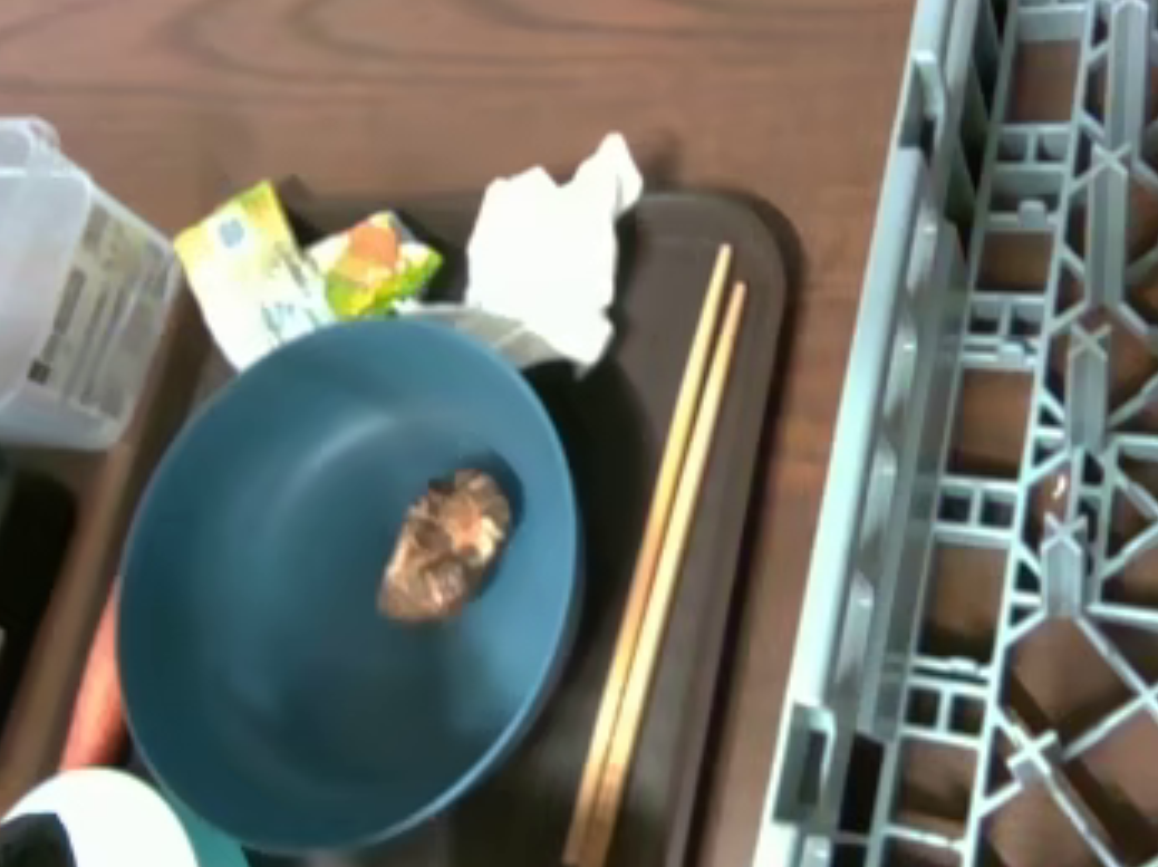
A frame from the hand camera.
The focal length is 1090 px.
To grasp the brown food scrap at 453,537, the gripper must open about 36 millimetres.
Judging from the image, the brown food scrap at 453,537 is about 60 millimetres long.
